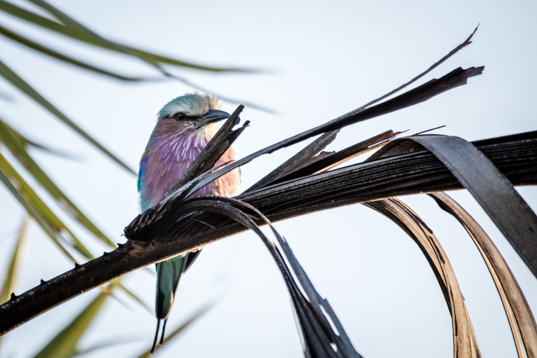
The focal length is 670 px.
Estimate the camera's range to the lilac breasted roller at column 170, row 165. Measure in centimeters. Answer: Depth: 75.4 centimeters.
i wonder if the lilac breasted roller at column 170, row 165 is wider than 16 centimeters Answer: No.
